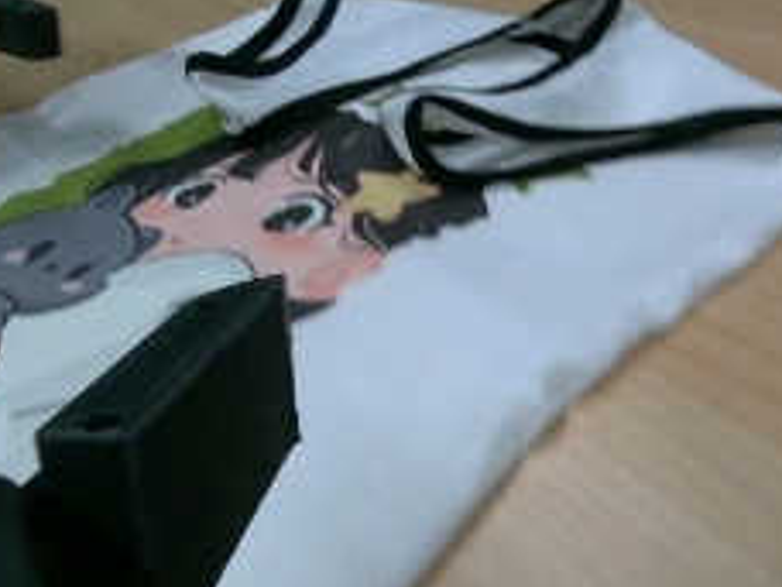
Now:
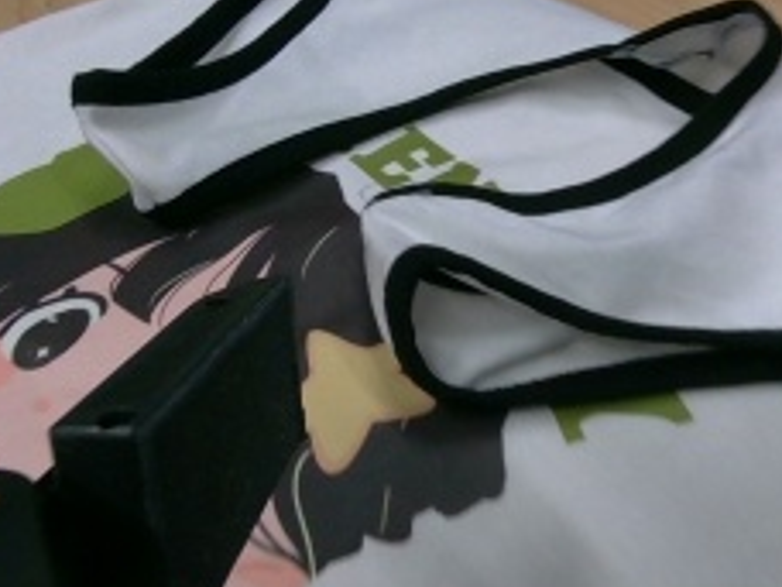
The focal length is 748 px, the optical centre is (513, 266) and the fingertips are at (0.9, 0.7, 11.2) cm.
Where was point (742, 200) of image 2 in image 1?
[608, 76]
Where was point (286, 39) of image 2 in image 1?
[304, 49]
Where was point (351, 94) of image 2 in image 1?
[353, 73]
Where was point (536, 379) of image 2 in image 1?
[499, 171]
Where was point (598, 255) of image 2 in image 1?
[525, 103]
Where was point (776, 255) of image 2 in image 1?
[634, 97]
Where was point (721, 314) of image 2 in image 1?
[604, 124]
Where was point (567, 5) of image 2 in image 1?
[484, 13]
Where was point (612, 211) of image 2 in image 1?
[529, 88]
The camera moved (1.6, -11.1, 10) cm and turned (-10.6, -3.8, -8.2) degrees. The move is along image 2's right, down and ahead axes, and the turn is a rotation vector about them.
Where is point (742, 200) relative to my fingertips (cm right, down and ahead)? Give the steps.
In image 1: (608, 76)
Lens distortion: small
Corrected for the turn = (608, 76) rotated by (10.6, 3.8, 8.2) degrees = (706, -62)
Disparity in y = -62 - 200 = -262 px
Pixels from centre = -62 - 266 = -328 px
Depth = (focal length · move down - pixels from centre · move ahead) / disparity = (748 · (-11.1) - (-328) · 10) / (-262) = (-8302.8 - (-3280)) / (-262) = -5022.8 / (-262) = 19.2 cm
Right of the camera = (x - centre x) · depth / focal length = (742 - 513) · 19.2 / 748 = 5.9 cm
Down from the camera = (y - centre y) · depth / focal length = (200 - 266) · 19.2 / 748 = -1.7 cm
From the fingertips = (right, down, depth) - fingertips = (5.9, -1.7, 19.2) - (0.9, 0.7, 11.2) = (5.0, -2.4, 8.0) cm
Would closing now pinch that exact spot? no
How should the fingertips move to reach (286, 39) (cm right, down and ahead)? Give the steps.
In image 1: (304, 49)
Lens distortion: small
Corrected for the turn = (304, 49) rotated by (10.6, 3.8, 8.2) degrees = (388, -133)
Disparity in y = -133 - 39 = -172 px
Pixels from centre = -133 - 266 = -399 px
Depth = (focal length · move down - pixels from centre · move ahead) / disparity = (748 · (-11.1) - (-399) · 10) / (-172) = (-8302.8 - (-3990)) / (-172) = -4312.8 / (-172) = 25.1 cm
Right of the camera = (x - centre x) · depth / focal length = (286 - 513) · 25.1 / 748 = -7.6 cm
Down from the camera = (y - centre y) · depth / focal length = (39 - 266) · 25.1 / 748 = -7.6 cm
From the fingertips = (right, down, depth) - fingertips = (-7.6, -7.6, 25.1) - (0.9, 0.7, 11.2) = (-8.5, -8.3, 13.9) cm
Would closing now pinch that exact spot? no
